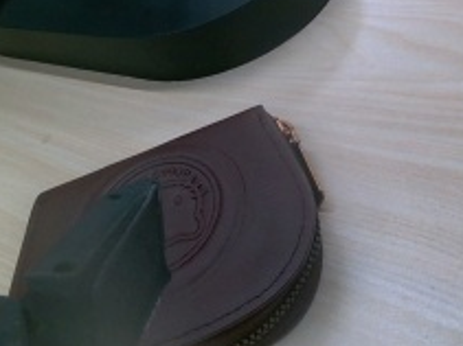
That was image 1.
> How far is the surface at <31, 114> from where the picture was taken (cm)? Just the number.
28.7
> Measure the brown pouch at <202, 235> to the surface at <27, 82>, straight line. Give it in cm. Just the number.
21.0
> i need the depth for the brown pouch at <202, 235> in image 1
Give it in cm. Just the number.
15.5
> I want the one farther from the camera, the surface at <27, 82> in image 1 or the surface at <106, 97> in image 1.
surface at <27, 82> in image 1
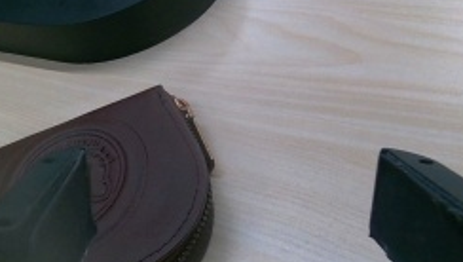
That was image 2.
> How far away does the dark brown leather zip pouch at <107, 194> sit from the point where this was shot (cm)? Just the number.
15.0
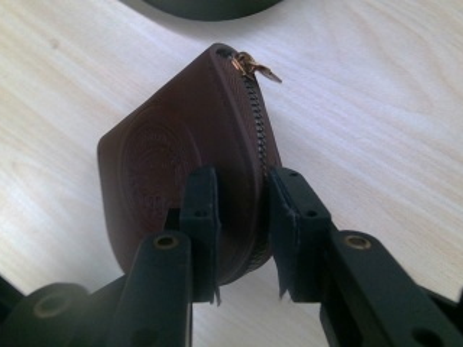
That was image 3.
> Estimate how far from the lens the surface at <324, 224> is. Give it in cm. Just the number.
7.6
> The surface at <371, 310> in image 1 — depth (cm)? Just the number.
14.7
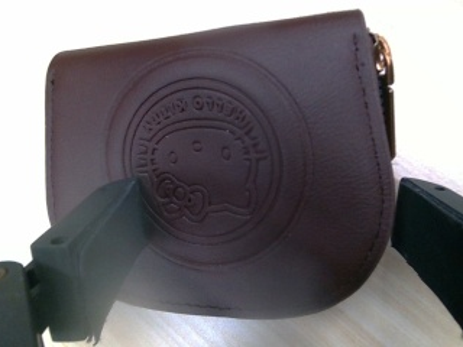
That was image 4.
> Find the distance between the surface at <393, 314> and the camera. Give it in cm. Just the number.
11.1
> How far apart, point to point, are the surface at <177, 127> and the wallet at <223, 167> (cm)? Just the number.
1.8
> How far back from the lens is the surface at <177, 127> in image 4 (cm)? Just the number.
9.2
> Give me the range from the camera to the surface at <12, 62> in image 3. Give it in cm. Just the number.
19.2
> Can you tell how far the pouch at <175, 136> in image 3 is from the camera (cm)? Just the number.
13.2
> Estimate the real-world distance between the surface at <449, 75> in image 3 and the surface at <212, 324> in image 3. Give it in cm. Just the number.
19.6
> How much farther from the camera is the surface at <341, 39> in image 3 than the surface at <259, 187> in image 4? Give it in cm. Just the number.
8.6
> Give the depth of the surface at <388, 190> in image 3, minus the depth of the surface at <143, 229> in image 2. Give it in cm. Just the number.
4.2
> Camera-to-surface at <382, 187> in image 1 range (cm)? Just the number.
17.1
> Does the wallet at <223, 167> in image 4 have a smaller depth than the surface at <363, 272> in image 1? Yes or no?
yes
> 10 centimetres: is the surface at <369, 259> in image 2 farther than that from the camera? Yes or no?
yes
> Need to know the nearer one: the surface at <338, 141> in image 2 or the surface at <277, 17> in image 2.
surface at <338, 141> in image 2
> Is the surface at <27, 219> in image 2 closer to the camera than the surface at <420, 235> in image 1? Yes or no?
yes
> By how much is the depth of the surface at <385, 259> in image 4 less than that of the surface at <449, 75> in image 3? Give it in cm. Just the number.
6.3
